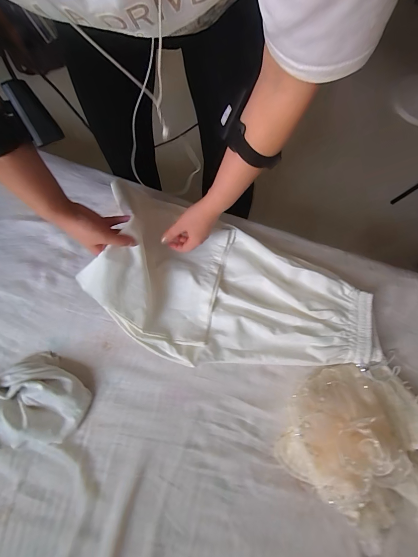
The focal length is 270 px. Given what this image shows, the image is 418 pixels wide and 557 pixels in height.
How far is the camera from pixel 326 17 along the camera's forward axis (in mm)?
195

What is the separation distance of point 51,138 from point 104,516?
1.947ft

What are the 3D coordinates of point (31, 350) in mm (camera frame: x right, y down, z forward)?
(-345, 141, 534)

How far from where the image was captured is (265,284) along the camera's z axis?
54.8 centimetres

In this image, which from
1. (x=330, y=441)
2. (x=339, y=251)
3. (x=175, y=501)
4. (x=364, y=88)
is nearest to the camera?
(x=330, y=441)

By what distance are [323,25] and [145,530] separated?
69.2 centimetres

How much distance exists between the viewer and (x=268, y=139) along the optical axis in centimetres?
32.2

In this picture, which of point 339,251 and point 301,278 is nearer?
point 301,278

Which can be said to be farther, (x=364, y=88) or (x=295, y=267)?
(x=364, y=88)

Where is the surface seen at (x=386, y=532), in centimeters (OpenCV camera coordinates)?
(29.9, 42.8, 46.2)

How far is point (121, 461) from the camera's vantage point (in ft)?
1.606

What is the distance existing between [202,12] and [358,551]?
0.763 meters

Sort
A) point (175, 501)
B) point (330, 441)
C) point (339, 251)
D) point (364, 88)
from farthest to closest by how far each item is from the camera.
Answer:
point (364, 88) > point (339, 251) > point (175, 501) > point (330, 441)

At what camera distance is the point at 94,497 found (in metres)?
0.475

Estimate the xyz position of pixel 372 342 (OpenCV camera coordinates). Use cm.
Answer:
(30.3, 11.9, 50.7)

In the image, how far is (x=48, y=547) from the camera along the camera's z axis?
0.454m

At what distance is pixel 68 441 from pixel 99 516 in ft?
0.437

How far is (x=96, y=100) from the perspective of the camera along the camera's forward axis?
650 millimetres

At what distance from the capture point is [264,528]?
18.75 inches

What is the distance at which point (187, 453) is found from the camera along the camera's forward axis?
49.9 centimetres

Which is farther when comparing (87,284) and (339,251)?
(339,251)

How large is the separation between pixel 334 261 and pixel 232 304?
25.2 centimetres

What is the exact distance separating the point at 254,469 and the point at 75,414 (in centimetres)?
33.7
